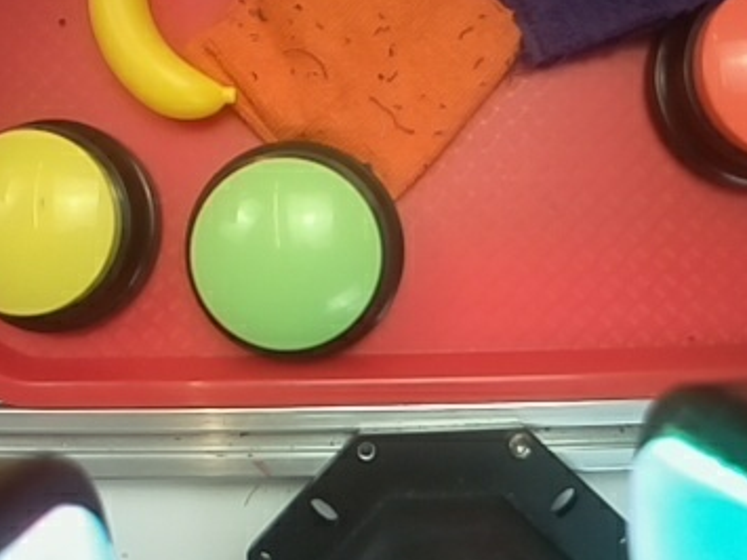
What's the length of the vector from the banana seen at (139, 26) to the yellow button seen at (36, 220)?

85mm.

What's the length of the vector from the orange cloth seen at (365, 30) to the tray seen at (586, 302)?

143mm.

What's the grasp width for the green button seen at (291, 251)?

80mm.

